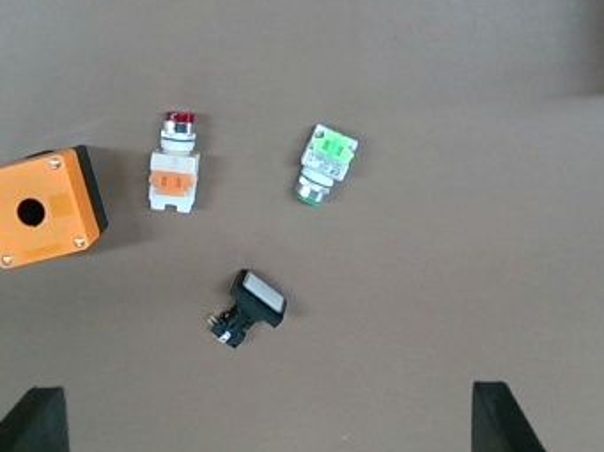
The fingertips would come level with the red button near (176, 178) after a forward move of 40.2 centimeters.
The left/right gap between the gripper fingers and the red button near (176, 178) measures 10.6 centimeters left.
